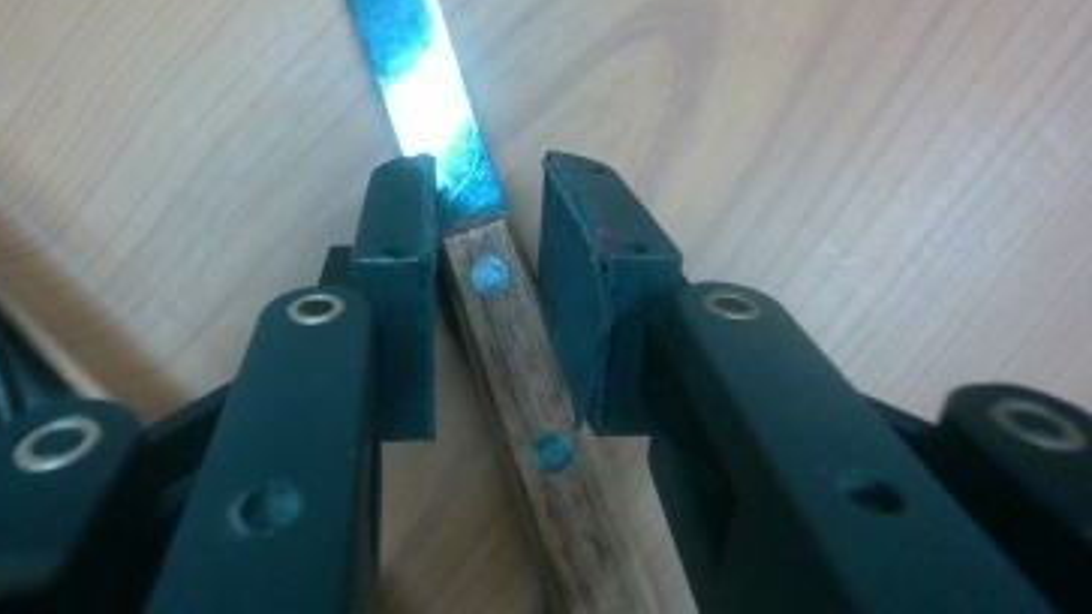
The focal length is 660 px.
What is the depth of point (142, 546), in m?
0.062
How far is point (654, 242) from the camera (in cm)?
8.7
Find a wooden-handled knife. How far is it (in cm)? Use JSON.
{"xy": [594, 576], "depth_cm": 10.5}
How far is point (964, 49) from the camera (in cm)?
13.3
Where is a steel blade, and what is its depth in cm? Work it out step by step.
Location: (395, 4)
Edges: (370, 67), (450, 40)
Size in pixels = sqrt((450 - 370)^2 + (67 - 40)^2) = 84 px
Real size ≈ 1.8 cm
Depth = focal length * real size / size in pixels = 660 * 1.8 / 84 = 14.1 cm
